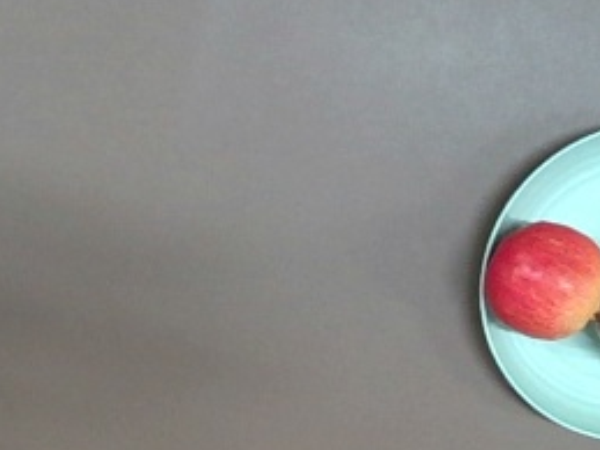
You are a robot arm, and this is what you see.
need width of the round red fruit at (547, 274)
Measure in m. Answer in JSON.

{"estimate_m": 0.07}

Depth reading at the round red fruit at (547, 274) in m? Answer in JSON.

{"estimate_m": 0.57}

